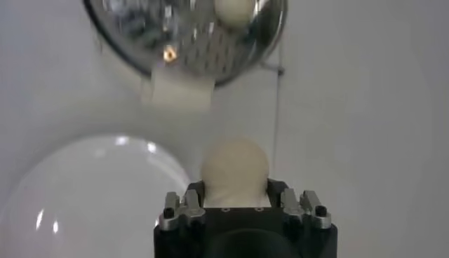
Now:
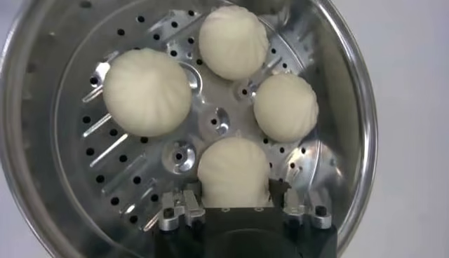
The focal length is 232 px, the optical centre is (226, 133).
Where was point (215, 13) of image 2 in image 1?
out of view
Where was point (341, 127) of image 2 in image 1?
[267, 18]
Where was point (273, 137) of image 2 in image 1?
[223, 16]
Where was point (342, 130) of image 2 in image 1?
[268, 19]
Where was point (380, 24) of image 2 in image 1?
out of view
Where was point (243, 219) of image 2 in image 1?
on the gripper
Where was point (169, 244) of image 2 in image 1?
on the gripper
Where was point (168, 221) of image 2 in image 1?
on the gripper
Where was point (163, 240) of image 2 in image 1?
on the gripper
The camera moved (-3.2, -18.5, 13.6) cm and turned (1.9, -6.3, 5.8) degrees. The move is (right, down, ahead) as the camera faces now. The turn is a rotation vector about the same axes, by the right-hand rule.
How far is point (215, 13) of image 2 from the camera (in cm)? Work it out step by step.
Match in image 1: out of view, so can't triangulate
Depth by eye ~ 24.1 cm
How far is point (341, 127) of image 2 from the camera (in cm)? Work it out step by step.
Match in image 1: (267, 18)
Lens distortion: small
With the camera's turn undone = (267, 18) rotated by (-1.9, 6.3, -5.8) degrees = (281, 20)
Disparity in y = 20 - 127 = -107 px
Pixels from centre = 20 - 133 = -113 px
Depth = (focal length * move down - pixels from centre * move ahead) / disparity = (232 * (-18.5) - (-113) * 13.6) / (-107) = (-4292 - (-1536.8)) / (-107) = -2755.2 / (-107) = 25.7 cm
